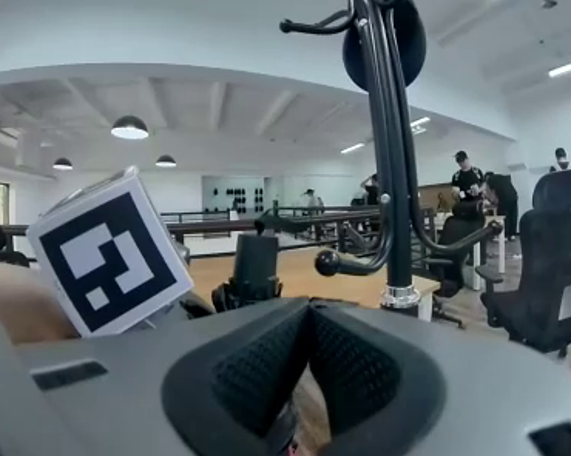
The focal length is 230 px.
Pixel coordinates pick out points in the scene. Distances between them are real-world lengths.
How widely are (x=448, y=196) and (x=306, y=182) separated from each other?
3.32 m

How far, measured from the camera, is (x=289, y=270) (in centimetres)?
127.7

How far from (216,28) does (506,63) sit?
15.101ft

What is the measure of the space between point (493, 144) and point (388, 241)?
5528 millimetres

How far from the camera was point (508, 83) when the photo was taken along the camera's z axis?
2.78 metres

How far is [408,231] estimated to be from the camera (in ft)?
0.87

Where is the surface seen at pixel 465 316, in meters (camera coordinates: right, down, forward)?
(1.595, 0.883, 1.769)

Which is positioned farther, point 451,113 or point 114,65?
point 451,113

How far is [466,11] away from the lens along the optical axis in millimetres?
1610

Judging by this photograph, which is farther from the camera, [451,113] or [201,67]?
[451,113]

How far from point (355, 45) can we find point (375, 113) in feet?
0.46

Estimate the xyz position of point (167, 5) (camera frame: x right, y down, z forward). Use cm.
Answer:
(-103.4, -173.8, 127.0)

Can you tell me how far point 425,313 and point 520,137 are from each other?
5.24m

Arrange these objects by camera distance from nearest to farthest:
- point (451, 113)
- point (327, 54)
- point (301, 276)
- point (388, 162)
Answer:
1. point (388, 162)
2. point (301, 276)
3. point (327, 54)
4. point (451, 113)

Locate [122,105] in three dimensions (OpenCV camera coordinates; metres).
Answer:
(-2.904, -1.985, 3.289)

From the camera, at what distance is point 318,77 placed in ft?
5.81

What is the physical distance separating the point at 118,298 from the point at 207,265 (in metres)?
1.38

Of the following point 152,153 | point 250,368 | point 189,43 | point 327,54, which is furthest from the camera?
point 152,153

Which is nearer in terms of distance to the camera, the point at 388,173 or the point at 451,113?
the point at 388,173

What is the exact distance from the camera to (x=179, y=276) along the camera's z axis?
0.410 feet

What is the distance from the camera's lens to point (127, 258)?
0.11 meters

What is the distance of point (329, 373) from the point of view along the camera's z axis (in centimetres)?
9.8

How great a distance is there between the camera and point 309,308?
10.7 centimetres
